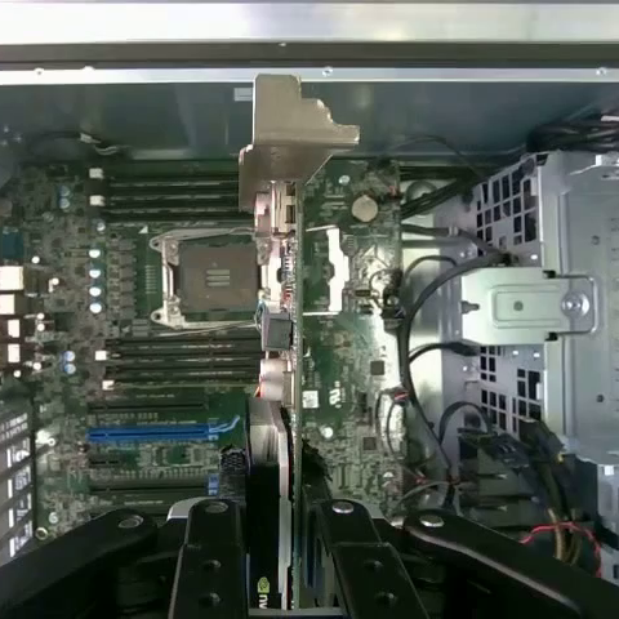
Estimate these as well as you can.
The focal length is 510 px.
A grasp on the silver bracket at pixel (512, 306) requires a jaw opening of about 48 millimeters.
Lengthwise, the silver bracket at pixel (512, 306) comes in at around 85 millimeters.
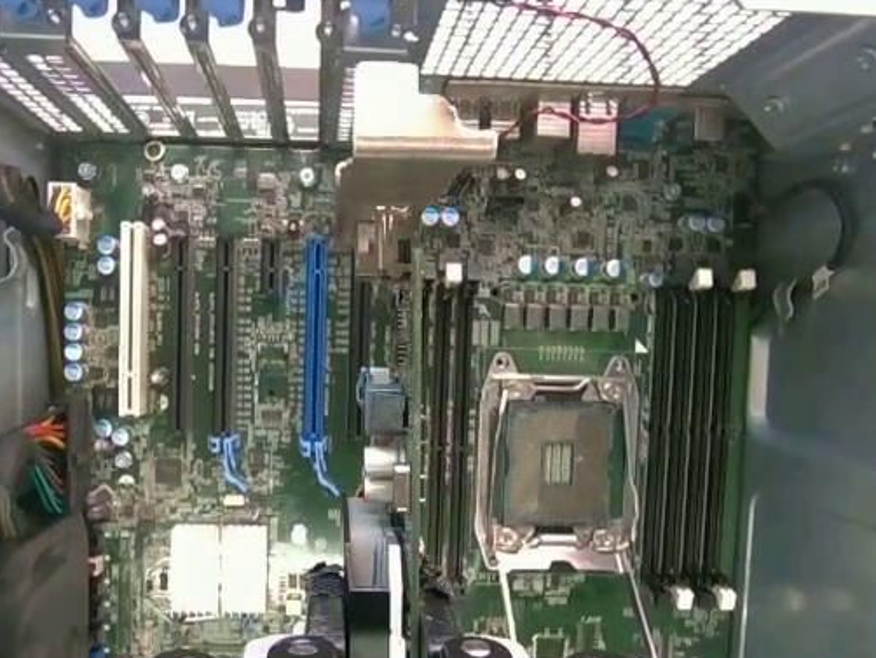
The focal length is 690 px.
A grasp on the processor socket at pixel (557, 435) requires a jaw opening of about 75 millimeters.
